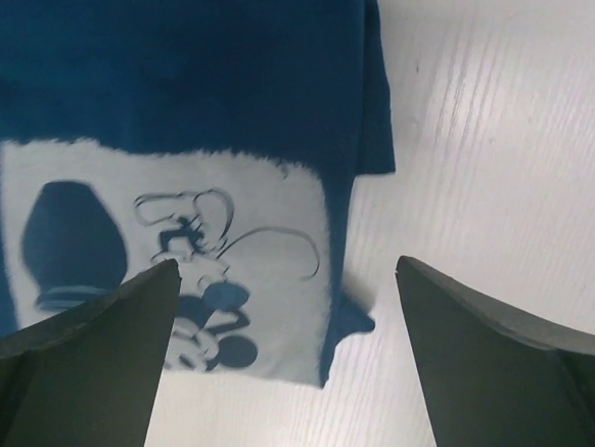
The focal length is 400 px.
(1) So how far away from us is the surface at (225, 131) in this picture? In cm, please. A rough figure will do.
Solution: About 19 cm.
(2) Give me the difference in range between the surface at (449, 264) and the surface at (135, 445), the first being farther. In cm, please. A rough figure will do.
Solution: About 13 cm.
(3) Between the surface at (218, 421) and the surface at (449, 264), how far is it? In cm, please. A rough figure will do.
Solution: About 22 cm.
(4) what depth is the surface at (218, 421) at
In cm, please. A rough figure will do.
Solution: About 32 cm.
